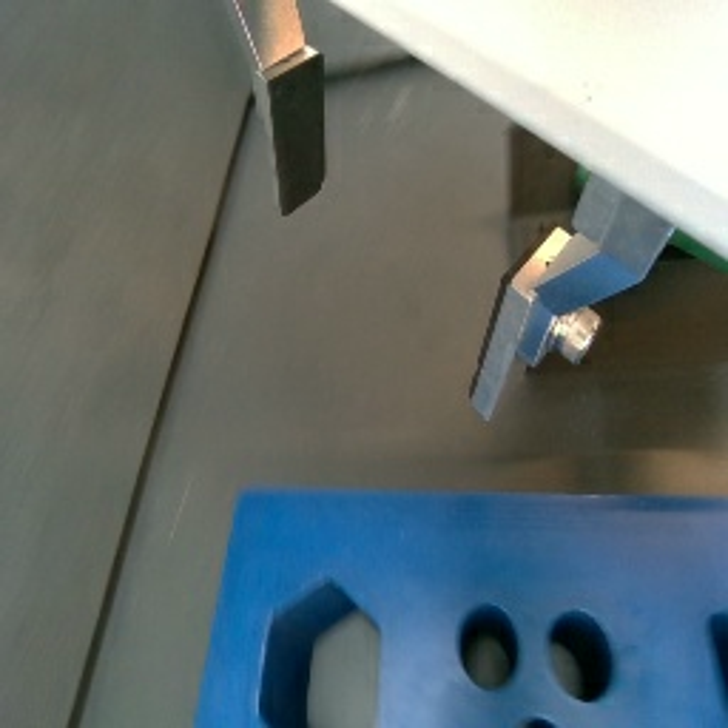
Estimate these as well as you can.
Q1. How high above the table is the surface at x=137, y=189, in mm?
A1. 45

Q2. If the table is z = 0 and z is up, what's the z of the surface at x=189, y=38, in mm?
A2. 50

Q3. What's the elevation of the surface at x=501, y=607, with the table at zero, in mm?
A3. 50

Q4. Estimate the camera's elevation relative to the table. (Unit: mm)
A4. 206

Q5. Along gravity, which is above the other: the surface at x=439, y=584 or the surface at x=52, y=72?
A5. surface at x=52, y=72

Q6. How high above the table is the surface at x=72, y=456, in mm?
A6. 32

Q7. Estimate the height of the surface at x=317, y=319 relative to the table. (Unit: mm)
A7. 0

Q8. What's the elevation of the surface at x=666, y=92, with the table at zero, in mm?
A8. 162

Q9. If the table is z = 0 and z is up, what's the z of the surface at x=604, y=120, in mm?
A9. 159

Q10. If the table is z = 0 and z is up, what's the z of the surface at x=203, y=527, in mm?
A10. 0

